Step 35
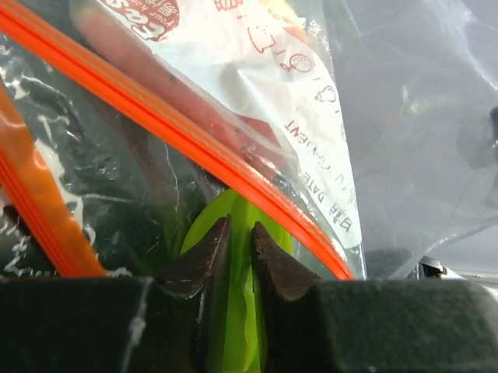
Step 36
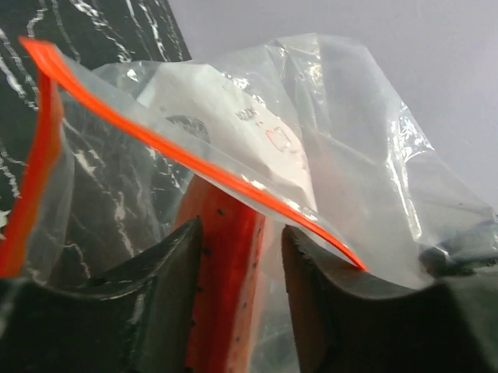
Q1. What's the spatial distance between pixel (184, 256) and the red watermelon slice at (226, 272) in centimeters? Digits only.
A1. 2.1

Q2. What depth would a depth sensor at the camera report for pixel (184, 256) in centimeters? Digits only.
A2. 11.0

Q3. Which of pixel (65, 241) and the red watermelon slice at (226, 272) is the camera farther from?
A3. pixel (65, 241)

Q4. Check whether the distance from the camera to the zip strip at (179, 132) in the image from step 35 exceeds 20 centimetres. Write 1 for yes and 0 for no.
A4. 0

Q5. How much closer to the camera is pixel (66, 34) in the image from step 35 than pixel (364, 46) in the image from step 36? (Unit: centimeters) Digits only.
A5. 38.5

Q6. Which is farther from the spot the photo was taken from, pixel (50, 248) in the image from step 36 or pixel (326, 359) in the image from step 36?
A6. pixel (50, 248) in the image from step 36

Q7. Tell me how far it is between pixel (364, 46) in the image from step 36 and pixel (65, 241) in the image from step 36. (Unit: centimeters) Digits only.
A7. 50.3

